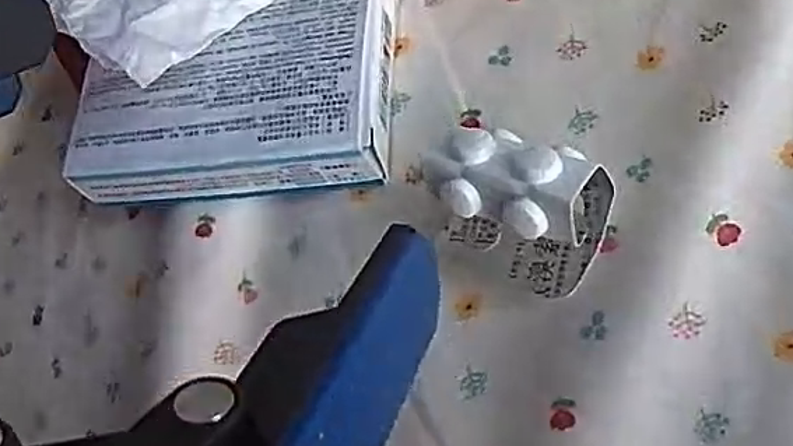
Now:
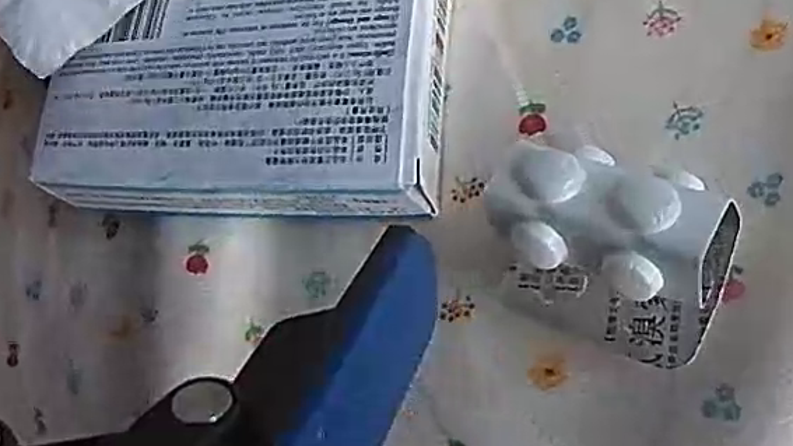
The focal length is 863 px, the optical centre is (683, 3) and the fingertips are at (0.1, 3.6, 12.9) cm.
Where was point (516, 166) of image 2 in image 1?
[448, 141]
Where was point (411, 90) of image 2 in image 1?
[365, 82]
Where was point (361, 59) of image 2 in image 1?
[328, 62]
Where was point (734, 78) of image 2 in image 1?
[623, 90]
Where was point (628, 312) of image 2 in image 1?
[529, 257]
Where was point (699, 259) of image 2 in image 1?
[572, 205]
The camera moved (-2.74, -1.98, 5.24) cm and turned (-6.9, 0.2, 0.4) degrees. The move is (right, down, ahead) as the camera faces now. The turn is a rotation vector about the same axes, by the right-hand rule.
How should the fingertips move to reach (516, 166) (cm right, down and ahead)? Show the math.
Same point in image 1: (448, 141)
Lens distortion: small
Corrected for the turn = (448, 141) rotated by (6.9, -0.2, -0.4) degrees = (448, 38)
Parallax in y = 38 − 166 = -128 px
Pixels from centre = 38 − 3 = 35 px
Depth = (focal length × move down − pixels from centre × move ahead) ÷ parallax = (863 × (-1.98) − 35 × 5.24) ÷ (-128) = (-1708.74 − 183.4) ÷ (-128) = -1892.14 ÷ (-128) = 14.8 cm
Right of the camera = (x − centre x) × depth ÷ focal length = (516 − 683) × 14.8 ÷ 863 = -2.9 cm
Down from the camera = (y − centre y) × depth ÷ focal length = (166 − 3) × 14.8 ÷ 863 = 2.8 cm
From the fingertips = (right, down, depth) − fingertips = (-2.9, 2.8, 14.8) − (0.1, 3.6, 12.9) = (-3.0, -0.8, 1.9) cm
Is that point where the fingertips would close? no
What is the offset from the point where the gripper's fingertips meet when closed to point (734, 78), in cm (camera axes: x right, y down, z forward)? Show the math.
Same point in image 1: (623, 90)
Lens distortion: small
Corrected for the turn = (623, 90) rotated by (6.9, -0.2, -0.4) degrees = (621, -14)
Parallax in x = 621 − 734 = -113 px
Pixels from centre = 621 − 683 = -62 px
Depth = (focal length × move right − pixels from centre × move ahead) ÷ parallax = (863 × (-2.74) − (-62) × 5.24) ÷ (-113) = (-2364.62 − (-324.88)) ÷ (-113) = -2039.74 ÷ (-113) = 18.1 cm
Right of the camera = (x − centre x) × depth ÷ focal length = (734 − 683) × 18.1 ÷ 863 = 1.1 cm
Down from the camera = (y − centre y) × depth ÷ focal length = (78 − 3) × 18.1 ÷ 863 = 1.6 cm
From the fingertips = (right, down, depth) − fingertips = (1.1, 1.6, 18.1) − (0.1, 3.6, 12.9) = (1.0, -2.0, 5.2) cm
Is that point where the fingertips would close? no
